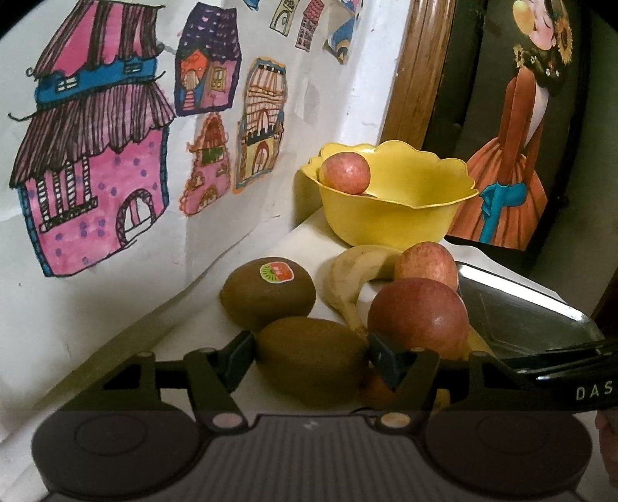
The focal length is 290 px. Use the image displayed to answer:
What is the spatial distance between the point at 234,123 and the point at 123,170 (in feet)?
0.284

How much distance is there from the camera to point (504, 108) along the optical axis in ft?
1.969

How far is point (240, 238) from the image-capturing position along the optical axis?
0.779 ft

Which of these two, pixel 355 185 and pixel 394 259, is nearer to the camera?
pixel 394 259

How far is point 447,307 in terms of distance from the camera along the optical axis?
0.536ft

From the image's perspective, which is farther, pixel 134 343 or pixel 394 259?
pixel 394 259

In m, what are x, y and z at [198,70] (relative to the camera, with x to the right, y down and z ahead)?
(-0.057, -0.100, 0.111)

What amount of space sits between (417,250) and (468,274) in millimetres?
172

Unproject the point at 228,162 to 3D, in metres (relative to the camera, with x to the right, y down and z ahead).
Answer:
(-0.053, -0.068, 0.169)

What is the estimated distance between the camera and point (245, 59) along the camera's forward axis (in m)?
0.142

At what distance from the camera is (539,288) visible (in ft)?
1.329

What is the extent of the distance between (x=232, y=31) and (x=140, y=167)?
9.6 centimetres

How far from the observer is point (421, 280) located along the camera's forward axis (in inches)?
7.06

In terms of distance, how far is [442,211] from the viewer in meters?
0.268

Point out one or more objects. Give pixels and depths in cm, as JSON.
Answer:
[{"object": "brown kiwi", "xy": [311, 347], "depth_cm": 13.4}, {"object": "framed painting", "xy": [513, 128], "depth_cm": 64.0}]

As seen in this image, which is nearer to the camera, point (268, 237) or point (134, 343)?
point (134, 343)

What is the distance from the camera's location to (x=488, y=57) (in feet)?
1.671

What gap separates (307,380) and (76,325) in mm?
111
